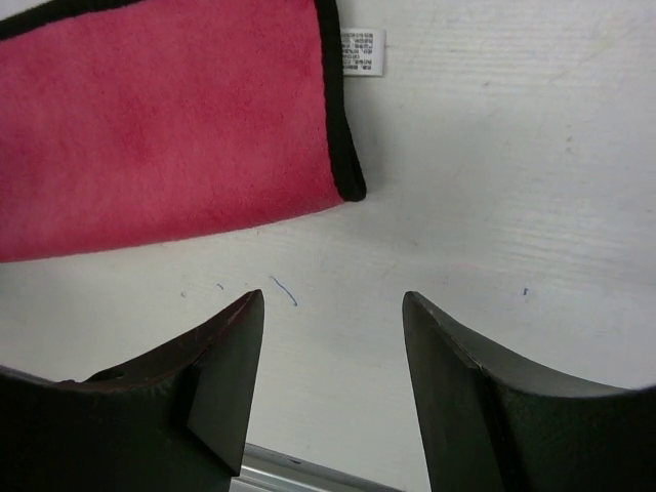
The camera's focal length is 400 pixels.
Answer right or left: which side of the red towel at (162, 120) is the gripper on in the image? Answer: Right.
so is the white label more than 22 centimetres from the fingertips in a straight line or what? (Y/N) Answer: N.
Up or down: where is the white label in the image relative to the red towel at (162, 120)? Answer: Up.
